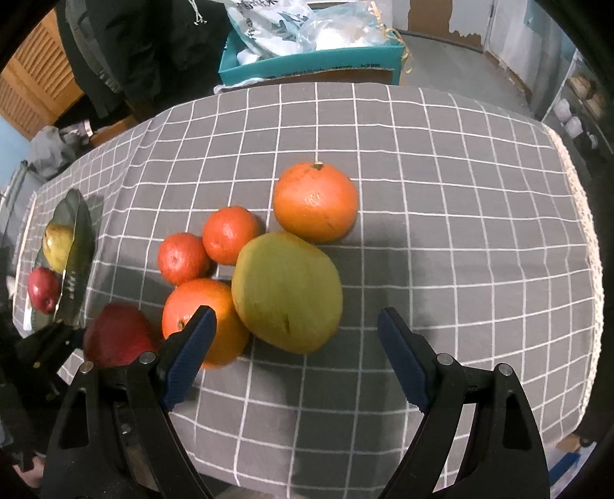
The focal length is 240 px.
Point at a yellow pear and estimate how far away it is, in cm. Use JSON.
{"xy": [286, 286], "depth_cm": 12.3}
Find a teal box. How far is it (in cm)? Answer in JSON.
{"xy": [384, 56], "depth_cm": 30.1}
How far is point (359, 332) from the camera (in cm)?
16.4
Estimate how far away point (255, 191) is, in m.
0.22
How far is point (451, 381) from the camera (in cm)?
5.7
